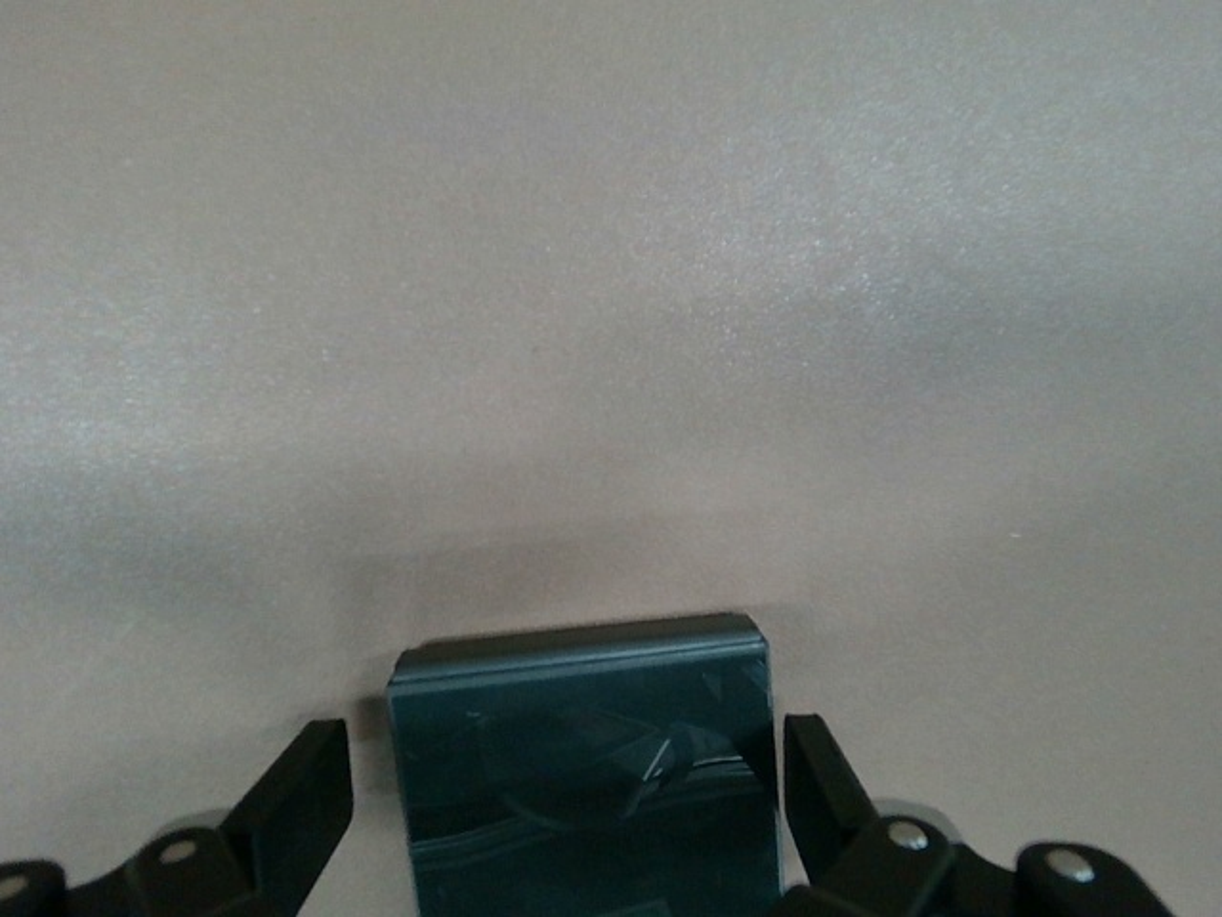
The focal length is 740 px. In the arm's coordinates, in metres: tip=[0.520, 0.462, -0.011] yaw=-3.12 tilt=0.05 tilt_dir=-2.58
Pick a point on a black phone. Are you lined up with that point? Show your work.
Black phone: pixel (583, 755)
Spot straight below the gripper: (567, 730)
Error right in the picture ≈ 0.003 m
Error up in the picture ≈ 0.009 m (measured in the arm's xy plane; from this camera angle, the point appears below the landing spot)
Picture right, in the arm's axes = (cos(yaw), sin(yaw)) = (cos(-3.12), sin(-3.12)) = (-1.000, -0.022)
Picture up, in the arm's axes = (-sin(yaw), cos(yaw)) = (0.022, -1.000)
Move = error right × picture right + error up × picture up = 0.003 × (-1.000, -0.022) + 0.009 × (0.022, -1.000) = (-0.003, -0.009) m
Target = tip + move = (0.520, 0.462) + (-0.003, -0.009) = (0.517, 0.453) m
Distance to move = √((-0.003)² + (-0.009)²) = 0.009 m
Lined up (within 0.02 m)? 0.009 < 0.02, so yes
